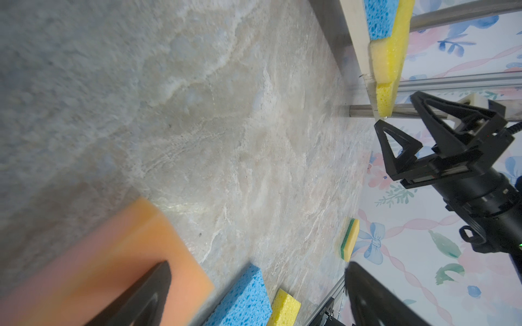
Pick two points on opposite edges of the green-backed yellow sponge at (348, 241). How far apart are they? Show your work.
Actual size: about 12.9 cm
Edges: (343, 259), (356, 219)
Apparent size = sqrt((356 - 343)^2 + (259 - 219)^2) = 42 px
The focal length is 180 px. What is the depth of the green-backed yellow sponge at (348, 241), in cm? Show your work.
Depth = focal length * actual size / apparent size = 180 * 12.9 / 42 = 55.3 cm
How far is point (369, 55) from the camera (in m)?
0.20
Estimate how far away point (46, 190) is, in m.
0.08
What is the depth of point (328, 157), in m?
0.34
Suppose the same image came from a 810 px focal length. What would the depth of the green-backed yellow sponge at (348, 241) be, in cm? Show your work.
Depth = focal length * actual size / apparent size = 810 * 12.9 / 42 = 248.8 cm
